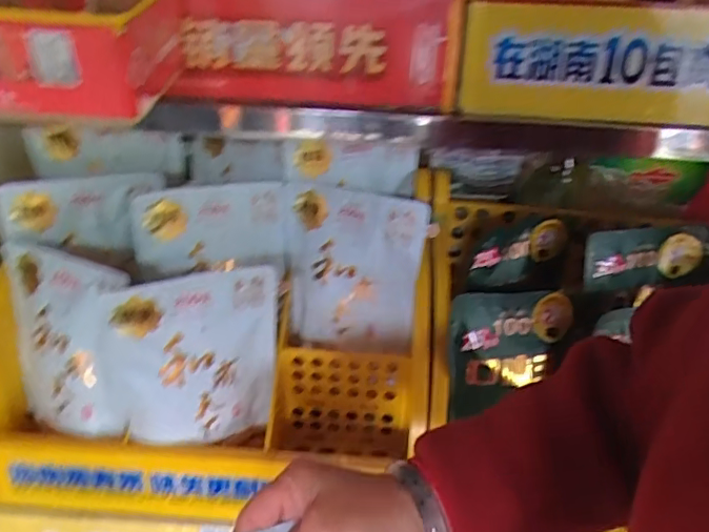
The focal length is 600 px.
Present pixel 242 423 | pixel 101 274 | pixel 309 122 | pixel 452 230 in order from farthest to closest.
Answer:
pixel 452 230, pixel 242 423, pixel 101 274, pixel 309 122

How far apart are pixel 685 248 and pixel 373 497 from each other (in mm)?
550

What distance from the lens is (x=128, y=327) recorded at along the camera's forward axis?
22.60 inches

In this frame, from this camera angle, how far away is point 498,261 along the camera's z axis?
66.8 centimetres

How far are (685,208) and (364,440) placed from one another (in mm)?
552

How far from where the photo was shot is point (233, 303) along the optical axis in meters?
0.618

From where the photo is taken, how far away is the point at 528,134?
49.7cm

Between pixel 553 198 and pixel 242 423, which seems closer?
pixel 242 423

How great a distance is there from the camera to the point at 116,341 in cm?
58.2

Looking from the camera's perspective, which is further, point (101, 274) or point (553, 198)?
point (553, 198)

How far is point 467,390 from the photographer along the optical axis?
62.3 cm

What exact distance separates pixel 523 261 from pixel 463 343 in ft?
0.458

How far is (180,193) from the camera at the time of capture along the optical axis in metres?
0.648

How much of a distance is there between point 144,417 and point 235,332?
0.430ft

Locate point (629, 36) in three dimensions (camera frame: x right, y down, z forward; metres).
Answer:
(0.217, -0.181, 0.470)

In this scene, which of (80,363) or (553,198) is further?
(553,198)

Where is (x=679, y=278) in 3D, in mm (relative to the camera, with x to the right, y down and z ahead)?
(390, 15, 718)

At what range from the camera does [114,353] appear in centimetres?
59.3

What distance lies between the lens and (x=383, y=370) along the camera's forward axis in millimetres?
681

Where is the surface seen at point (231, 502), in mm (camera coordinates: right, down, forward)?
(-133, 256, 648)

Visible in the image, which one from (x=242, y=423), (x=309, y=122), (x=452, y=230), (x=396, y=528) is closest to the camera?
(x=396, y=528)

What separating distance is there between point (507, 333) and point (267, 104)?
342 millimetres

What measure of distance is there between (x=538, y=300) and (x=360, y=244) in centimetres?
20.4
